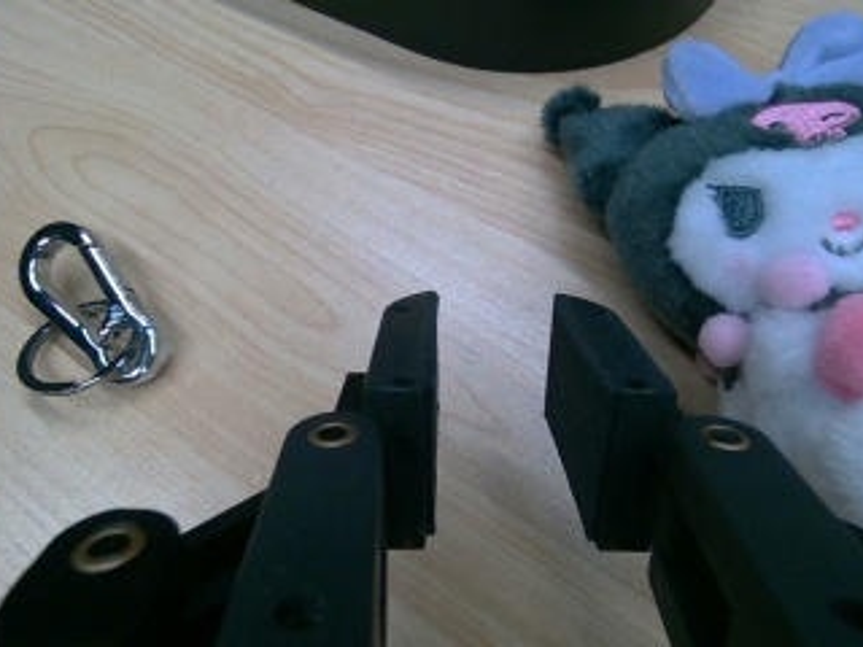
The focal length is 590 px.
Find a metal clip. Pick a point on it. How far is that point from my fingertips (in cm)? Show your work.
Where the fingertips would meet: pixel (493, 357), depth ~ 11.2 cm
Metal clip: pixel (109, 327), depth ~ 13.9 cm
Forward = object depth - fingertip depth = 13.9 - 11.2 = 2.7 cm
Right of the fingertips ~ -8.9 cm
Down from the fingertips ~ -0.5 cm
Straight-line distance = sqrt(forward**2 + right**2 + down**2) = sqrt(2.7**2 + (-8.9)**2 + (-0.5)**2) = 9.3 cm
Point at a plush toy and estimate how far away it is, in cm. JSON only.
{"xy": [799, 195], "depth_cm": 10.5}
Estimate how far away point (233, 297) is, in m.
0.15
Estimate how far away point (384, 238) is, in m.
0.16
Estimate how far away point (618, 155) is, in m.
0.14
